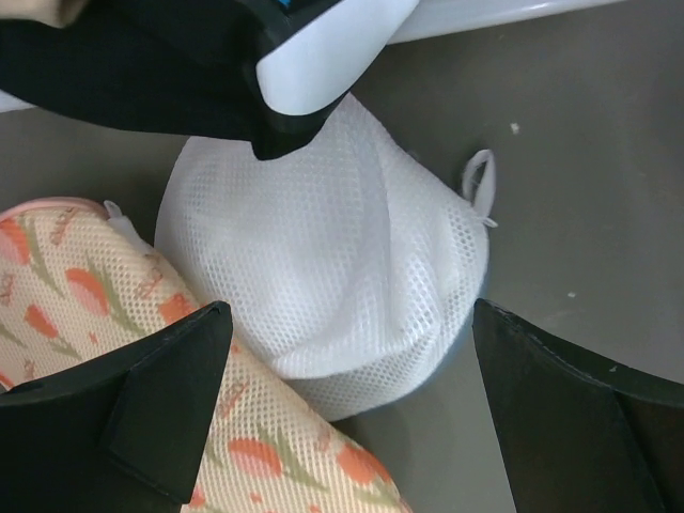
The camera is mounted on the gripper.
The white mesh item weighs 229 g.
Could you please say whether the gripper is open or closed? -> Open
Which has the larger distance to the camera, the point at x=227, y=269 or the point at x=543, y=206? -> The point at x=543, y=206
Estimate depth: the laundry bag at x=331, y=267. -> Approximately 0.196 metres
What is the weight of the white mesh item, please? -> 229 g
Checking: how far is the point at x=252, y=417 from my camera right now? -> Approximately 0.205 metres
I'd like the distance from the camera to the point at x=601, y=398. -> Approximately 0.072 metres
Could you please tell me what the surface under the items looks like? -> A smooth, plain grey surface
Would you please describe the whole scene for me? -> A white mesh fabric item with a small loop lies on a grey surface, next to a cream mesh fabric with orange tulips printed on it. At the top, a black item with a white, rounded part partly covers the white mesh. Two dark gripper fingers reach in from the lower left and lower right.
